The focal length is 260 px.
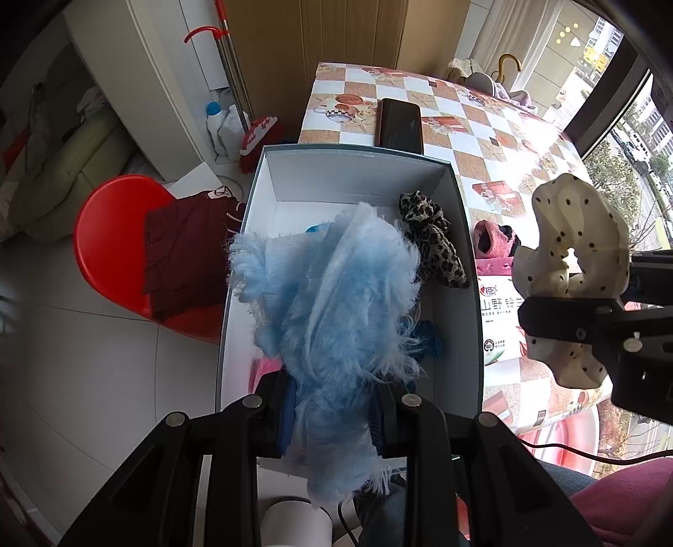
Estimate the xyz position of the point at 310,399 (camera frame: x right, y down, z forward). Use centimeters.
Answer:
(-0.7, 4.1, 8.8)

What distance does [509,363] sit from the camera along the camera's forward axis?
0.265 m

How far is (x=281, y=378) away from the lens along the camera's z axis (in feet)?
0.293

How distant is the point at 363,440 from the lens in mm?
95

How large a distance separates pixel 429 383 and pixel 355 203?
9.31 inches

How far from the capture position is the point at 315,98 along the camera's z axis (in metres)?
0.398

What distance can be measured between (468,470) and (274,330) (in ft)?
0.263

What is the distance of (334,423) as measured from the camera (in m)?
0.089

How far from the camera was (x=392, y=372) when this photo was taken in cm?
9.2

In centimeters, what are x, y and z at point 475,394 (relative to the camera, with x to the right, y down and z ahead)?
(11.6, 8.6, 17.1)

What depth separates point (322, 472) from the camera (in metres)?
0.089

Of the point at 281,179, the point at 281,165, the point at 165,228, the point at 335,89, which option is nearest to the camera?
the point at 281,165

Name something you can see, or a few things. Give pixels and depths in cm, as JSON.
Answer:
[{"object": "red stool", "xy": [113, 236], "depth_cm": 42.8}, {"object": "fluffy light-blue scrunchie", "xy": [336, 295], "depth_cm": 8.3}, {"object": "white cardboard box", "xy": [357, 177], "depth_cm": 27.8}]

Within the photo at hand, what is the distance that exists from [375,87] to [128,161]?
4.610 feet

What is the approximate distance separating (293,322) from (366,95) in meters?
0.512

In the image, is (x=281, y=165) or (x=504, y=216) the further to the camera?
(x=504, y=216)

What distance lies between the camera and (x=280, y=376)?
90 millimetres

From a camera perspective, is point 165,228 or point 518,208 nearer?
point 518,208
